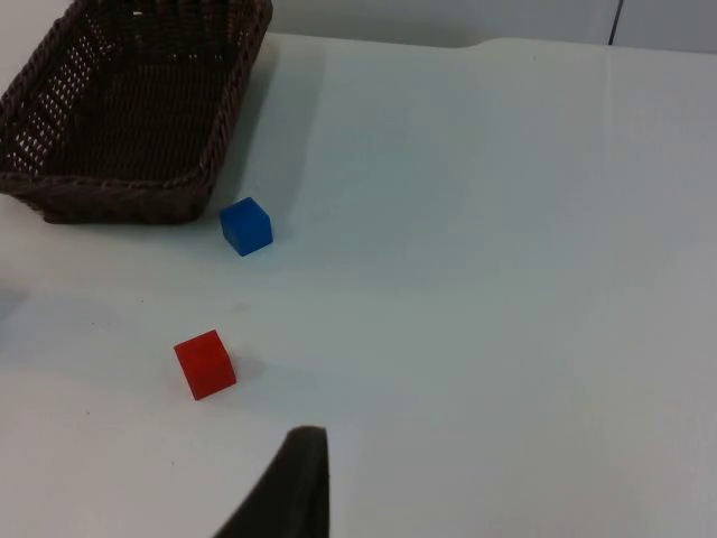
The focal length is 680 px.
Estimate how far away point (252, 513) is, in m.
0.086
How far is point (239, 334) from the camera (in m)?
0.485
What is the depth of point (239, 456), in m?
0.424
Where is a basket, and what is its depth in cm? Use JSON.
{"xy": [118, 112], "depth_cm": 65.3}
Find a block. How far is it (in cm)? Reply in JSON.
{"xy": [203, 355], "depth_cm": 44.0}
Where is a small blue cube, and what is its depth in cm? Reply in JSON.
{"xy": [244, 221], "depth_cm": 51.7}
